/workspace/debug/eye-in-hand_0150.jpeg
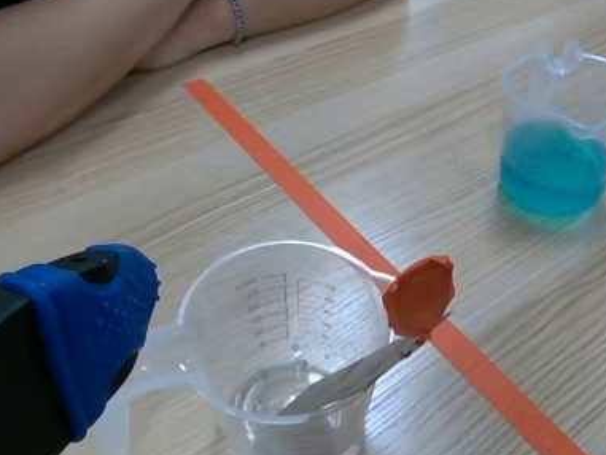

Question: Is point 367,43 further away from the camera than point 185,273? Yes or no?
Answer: yes

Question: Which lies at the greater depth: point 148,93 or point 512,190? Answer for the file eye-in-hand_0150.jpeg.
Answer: point 148,93

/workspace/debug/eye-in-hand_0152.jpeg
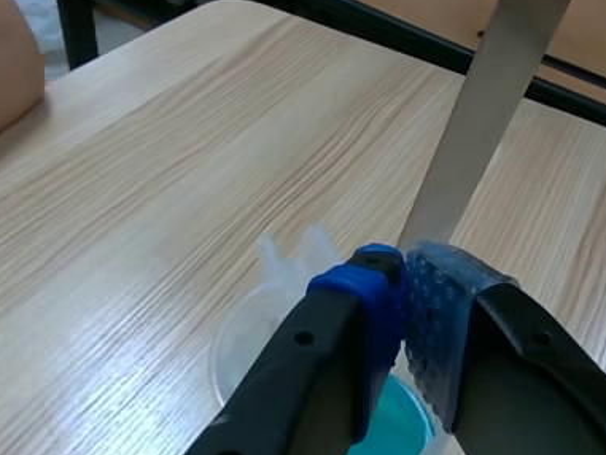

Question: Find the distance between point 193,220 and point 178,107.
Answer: approximately 128 mm

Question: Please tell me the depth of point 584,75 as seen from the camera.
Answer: approximately 568 mm

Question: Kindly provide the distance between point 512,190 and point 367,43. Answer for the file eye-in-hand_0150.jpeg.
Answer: approximately 240 mm

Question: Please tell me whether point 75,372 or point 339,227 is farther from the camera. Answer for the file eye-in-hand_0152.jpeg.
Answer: point 339,227

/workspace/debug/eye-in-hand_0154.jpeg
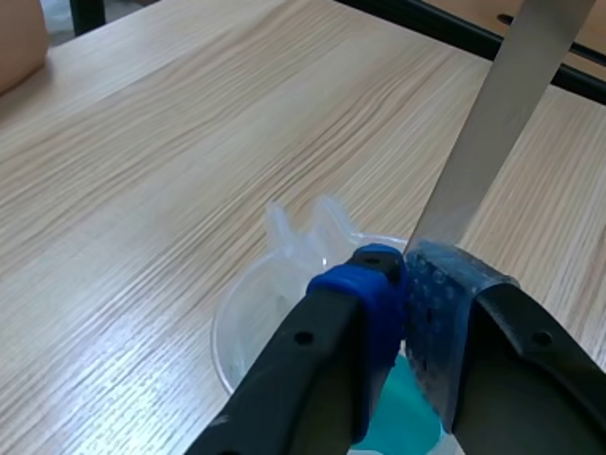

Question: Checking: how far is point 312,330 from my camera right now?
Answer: approximately 92 mm

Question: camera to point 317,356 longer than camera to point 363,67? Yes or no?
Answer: no

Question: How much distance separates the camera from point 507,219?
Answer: approximately 382 mm

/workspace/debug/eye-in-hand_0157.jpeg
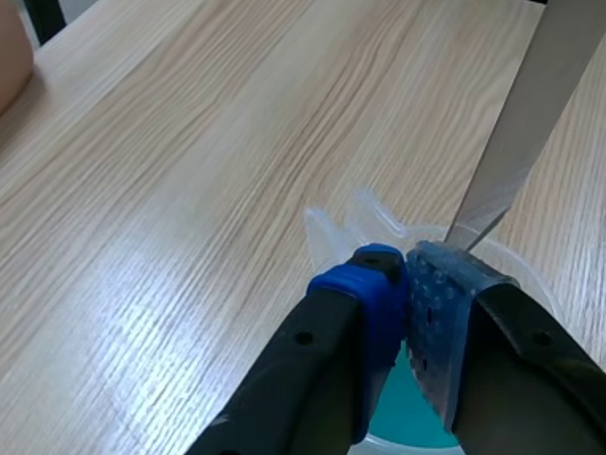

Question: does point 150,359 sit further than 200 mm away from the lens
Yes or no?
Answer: yes

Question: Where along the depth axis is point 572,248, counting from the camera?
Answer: approximately 342 mm

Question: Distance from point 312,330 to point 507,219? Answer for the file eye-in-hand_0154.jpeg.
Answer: approximately 317 mm

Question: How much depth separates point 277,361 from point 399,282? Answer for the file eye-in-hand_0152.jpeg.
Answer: approximately 29 mm

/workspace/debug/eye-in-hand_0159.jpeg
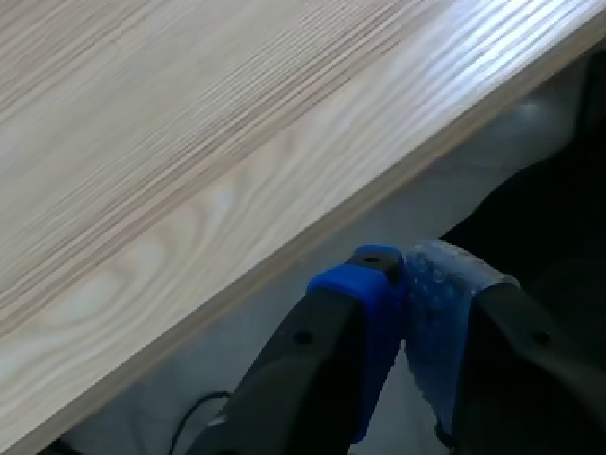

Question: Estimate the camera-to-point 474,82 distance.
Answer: approximately 206 mm

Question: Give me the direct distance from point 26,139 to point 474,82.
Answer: approximately 182 mm

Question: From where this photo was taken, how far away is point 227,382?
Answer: approximately 999 mm

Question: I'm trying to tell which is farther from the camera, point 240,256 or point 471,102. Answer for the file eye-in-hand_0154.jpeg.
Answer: point 471,102

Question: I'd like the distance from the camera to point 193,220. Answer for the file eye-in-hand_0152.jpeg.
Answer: approximately 393 mm

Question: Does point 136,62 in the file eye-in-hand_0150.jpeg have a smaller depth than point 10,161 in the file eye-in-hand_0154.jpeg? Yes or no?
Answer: no

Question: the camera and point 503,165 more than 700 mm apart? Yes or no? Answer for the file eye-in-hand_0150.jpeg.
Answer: no

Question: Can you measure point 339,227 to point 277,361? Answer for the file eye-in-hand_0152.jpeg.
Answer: approximately 314 mm

